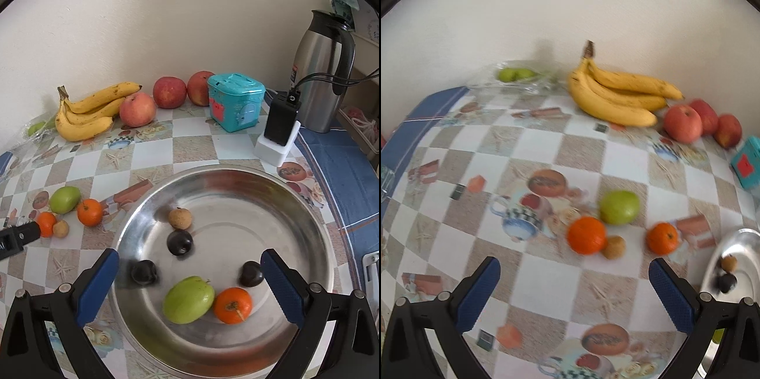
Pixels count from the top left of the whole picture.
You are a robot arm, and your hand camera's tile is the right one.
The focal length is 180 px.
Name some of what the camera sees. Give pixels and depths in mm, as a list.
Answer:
- small brown fruit (614, 247): 169 mm
- orange (586, 235): 166 mm
- green fruit (618, 206): 179 mm

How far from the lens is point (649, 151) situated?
25.7cm

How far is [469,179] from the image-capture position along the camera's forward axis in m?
0.236

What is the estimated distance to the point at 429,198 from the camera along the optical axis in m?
0.222

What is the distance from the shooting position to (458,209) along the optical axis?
21.2 cm

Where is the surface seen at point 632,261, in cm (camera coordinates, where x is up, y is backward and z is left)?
(-8.0, -18.0, -6.9)

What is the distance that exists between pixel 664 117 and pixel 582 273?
0.287 meters

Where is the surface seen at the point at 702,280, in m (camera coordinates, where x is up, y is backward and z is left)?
(-0.113, -0.161, -0.171)

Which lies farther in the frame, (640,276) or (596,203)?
(596,203)

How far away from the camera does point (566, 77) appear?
0.371 meters

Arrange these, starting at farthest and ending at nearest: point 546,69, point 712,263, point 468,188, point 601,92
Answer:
point 546,69 > point 601,92 > point 468,188 > point 712,263

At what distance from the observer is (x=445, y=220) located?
20.4 centimetres

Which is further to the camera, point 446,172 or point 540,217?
point 446,172

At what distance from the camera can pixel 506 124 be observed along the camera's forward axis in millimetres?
289

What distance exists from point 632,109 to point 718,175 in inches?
7.66

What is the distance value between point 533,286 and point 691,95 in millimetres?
480

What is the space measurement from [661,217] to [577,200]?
11.0 centimetres

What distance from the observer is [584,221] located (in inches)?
6.86
